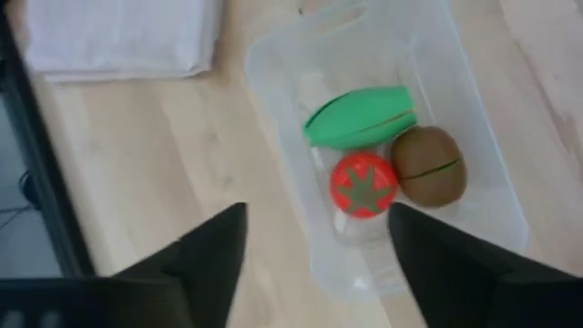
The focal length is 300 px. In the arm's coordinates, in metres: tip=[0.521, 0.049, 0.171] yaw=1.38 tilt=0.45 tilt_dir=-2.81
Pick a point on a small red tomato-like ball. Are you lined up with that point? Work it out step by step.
Small red tomato-like ball: at (363, 179)
Where the gripper would land: (345, 196)
Error right in the image ≈ 0.013 m
Error up in the image ≈ 0.015 m
Image right, in the arm's axes = (cos(yaw), sin(yaw)) = (cos(1.38), sin(1.38)) = (0.190, 0.982)
Image up, in the arm's axes = (-sin(yaw), cos(yaw)) = (-0.982, 0.190)
Move = error right * image right + error up * image up = 0.013 * (0.190, 0.982) + 0.015 * (-0.982, 0.190) = (-0.012, 0.016) m
Target = tip + move = (0.521, 0.049) + (-0.012, 0.016) = (0.509, 0.065) m
Distance to move = sqrt((-0.012)^2 + 0.016^2) = 0.02000 m
Lined up (within 0.02 m)? 0.02000 >= 0.02, so no
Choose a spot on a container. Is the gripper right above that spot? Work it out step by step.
Container: at (369, 42)
Where the gripper would land: (345, 196)
Error right in the image ≈ 0.020 m
Error up in the image ≈ 0.137 m
Image right, in the arm's axes = (cos(yaw), sin(yaw)) = (cos(1.38), sin(1.38)) = (0.190, 0.982)
Image up, in the arm's axes = (-sin(yaw), cos(yaw)) = (-0.982, 0.190)
Move = error right * image right + error up * image up = 0.020 * (0.190, 0.982) + 0.137 * (-0.982, 0.190) = (-0.131, 0.046) m
Target = tip + move = (0.521, 0.049) + (-0.131, 0.046) = (0.390, 0.095) m
Distance to move = sqrt((-0.131)^2 + 0.046^2) = 0.139 m
Lined up (within 0.02 m)? 0.139 >= 0.02, so no
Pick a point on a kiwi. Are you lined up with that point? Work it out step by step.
Kiwi: at (425, 154)
Where the gripper would land: (345, 196)
Error right in the image ≈ 0.059 m
Error up in the image ≈ 0.032 m
Image right, in the arm's axes = (cos(yaw), sin(yaw)) = (cos(1.38), sin(1.38)) = (0.190, 0.982)
Image up, in the arm's axes = (-sin(yaw), cos(yaw)) = (-0.982, 0.190)
Move = error right * image right + error up * image up = 0.059 * (0.190, 0.982) + 0.032 * (-0.982, 0.190) = (-0.020, 0.064) m
Target = tip + move = (0.521, 0.049) + (-0.020, 0.064) = (0.501, 0.113) m
Distance to move = sqrt((-0.020)^2 + 0.064^2) = 0.067 m
Lined up (within 0.02 m)? 0.067 >= 0.02, so no
